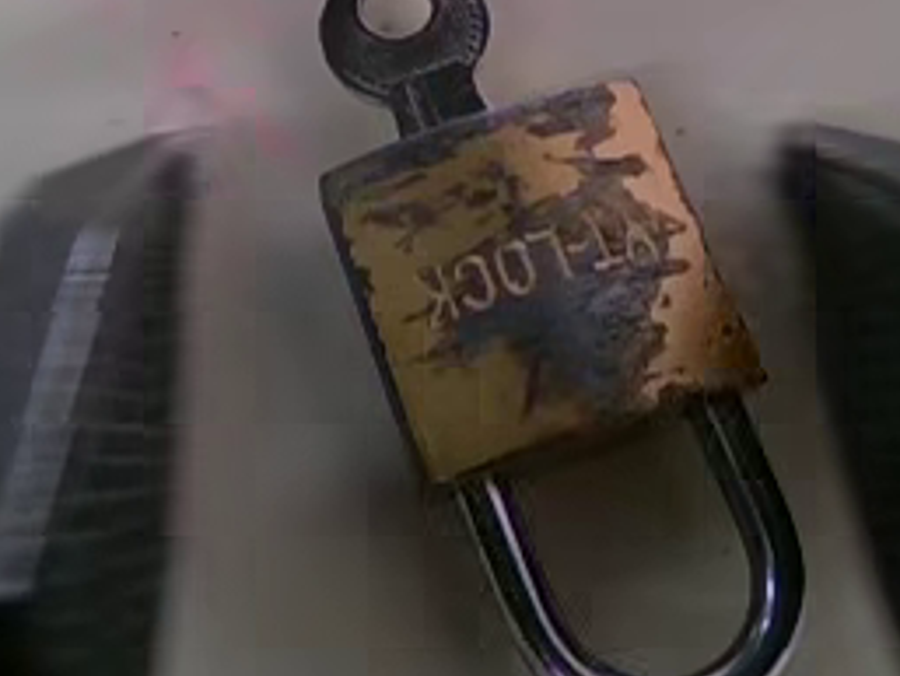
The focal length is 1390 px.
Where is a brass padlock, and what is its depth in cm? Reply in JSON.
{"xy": [544, 299], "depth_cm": 9.1}
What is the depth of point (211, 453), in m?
0.097
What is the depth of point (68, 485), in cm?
6.6
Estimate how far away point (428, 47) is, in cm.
10.7
